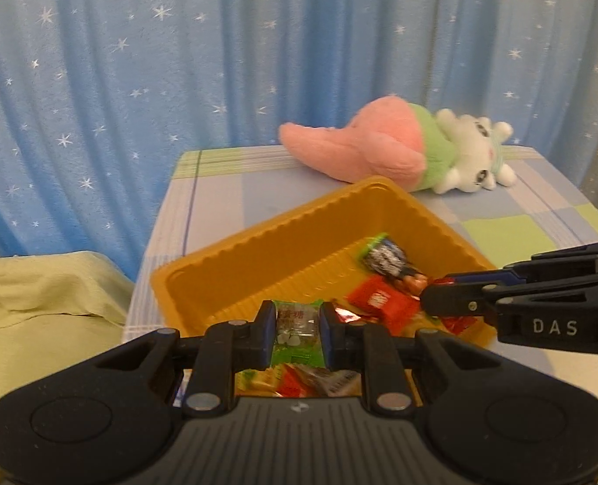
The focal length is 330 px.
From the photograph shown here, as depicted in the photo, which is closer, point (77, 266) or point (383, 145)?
point (383, 145)

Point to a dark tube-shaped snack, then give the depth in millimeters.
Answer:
(388, 259), 339 millimeters

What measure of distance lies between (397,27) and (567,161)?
75.8 cm

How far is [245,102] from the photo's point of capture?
1.899ft

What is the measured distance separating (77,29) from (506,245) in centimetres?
80.9

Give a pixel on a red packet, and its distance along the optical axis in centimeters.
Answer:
[380,302], 29.9 centimeters

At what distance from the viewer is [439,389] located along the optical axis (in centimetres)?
6.8

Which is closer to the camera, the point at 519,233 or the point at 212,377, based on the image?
the point at 212,377

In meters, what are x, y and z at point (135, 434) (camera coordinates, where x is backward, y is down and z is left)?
(-0.047, 0.036, 0.030)

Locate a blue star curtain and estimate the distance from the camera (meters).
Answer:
(133, 84), 0.507 meters

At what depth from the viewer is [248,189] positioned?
482mm

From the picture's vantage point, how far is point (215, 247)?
293 millimetres

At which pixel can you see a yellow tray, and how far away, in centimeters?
(238, 254), 30.3 centimeters

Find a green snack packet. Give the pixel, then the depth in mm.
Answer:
[297, 337], 137 mm

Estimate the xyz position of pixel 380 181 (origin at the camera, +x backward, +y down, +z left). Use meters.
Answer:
(-0.362, -0.070, -0.093)

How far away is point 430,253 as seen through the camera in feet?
1.081

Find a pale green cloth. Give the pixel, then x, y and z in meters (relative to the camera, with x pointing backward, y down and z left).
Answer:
[24,302], at (-0.626, 0.170, 0.731)

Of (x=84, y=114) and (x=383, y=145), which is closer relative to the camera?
(x=383, y=145)

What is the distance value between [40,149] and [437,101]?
35.24 inches

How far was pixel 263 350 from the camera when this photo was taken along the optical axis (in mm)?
98

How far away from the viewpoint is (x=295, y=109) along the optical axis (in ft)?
2.034

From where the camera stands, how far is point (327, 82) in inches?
24.94

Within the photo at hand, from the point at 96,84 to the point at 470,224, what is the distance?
2.307ft
